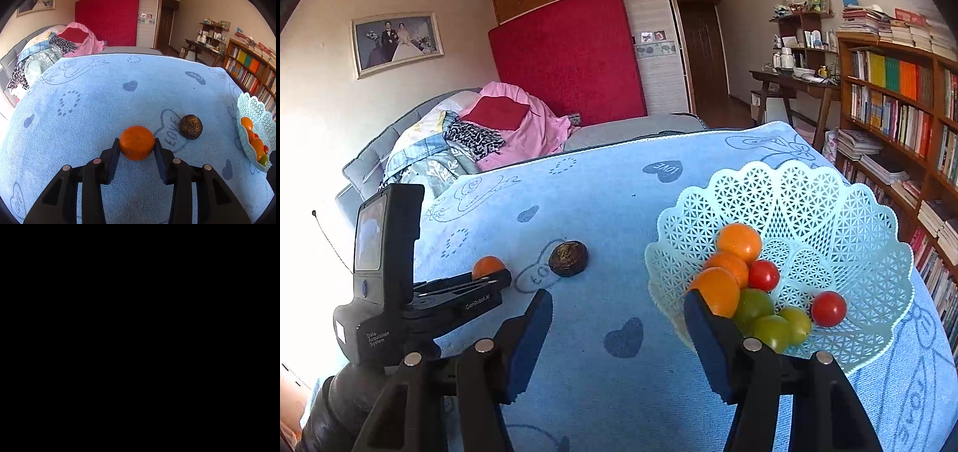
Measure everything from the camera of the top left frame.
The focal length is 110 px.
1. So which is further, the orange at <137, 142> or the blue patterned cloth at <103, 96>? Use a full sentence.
Between the orange at <137, 142> and the blue patterned cloth at <103, 96>, the greater distance from the camera belongs to the blue patterned cloth.
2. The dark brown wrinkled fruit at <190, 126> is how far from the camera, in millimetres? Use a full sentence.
Looking through the camera, the dark brown wrinkled fruit at <190, 126> is about 139 mm away.
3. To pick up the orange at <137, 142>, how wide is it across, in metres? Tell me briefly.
Measured across, the orange at <137, 142> comes to 0.037 m.
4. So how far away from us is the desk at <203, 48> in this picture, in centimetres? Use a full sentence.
The range from the camera to the desk at <203, 48> is 135.8 cm.
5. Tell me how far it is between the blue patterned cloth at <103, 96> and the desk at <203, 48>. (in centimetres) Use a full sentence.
The real-world distance between the blue patterned cloth at <103, 96> and the desk at <203, 48> is approximately 206.3 cm.
